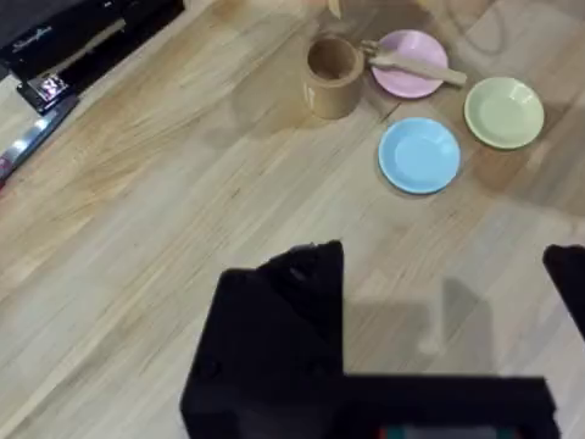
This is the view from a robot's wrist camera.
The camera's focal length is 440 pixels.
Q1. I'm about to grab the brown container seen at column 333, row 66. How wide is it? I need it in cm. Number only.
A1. 5.2

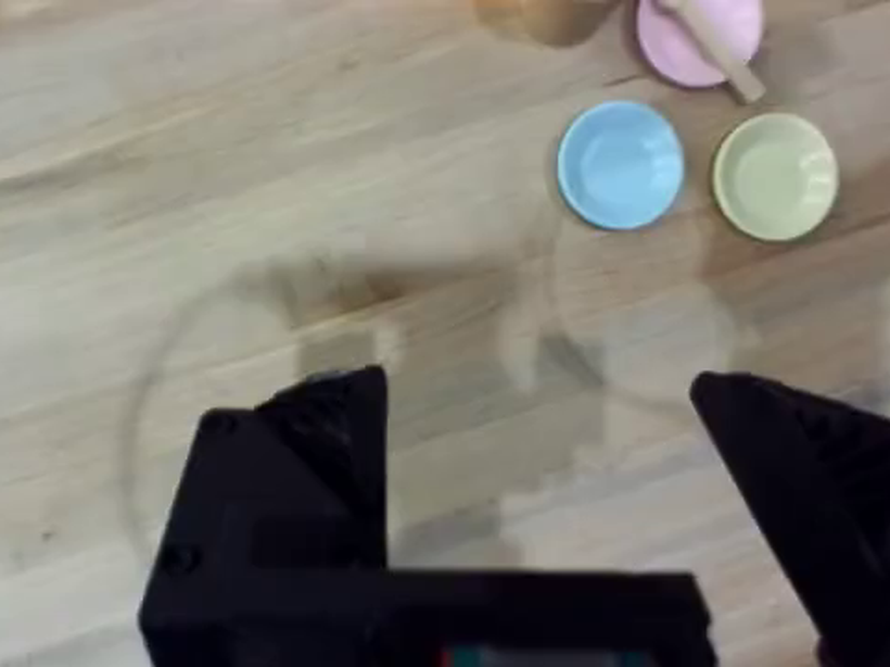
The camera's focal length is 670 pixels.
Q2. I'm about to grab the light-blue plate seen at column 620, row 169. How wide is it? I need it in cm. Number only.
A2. 7.8

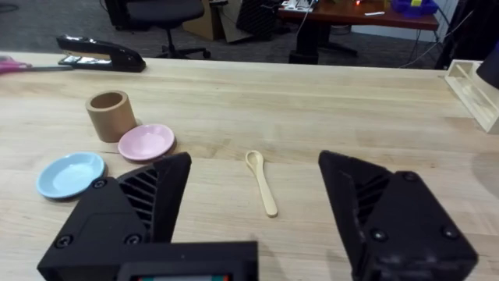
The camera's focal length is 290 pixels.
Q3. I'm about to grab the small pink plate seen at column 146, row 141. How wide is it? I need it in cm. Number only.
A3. 7.7

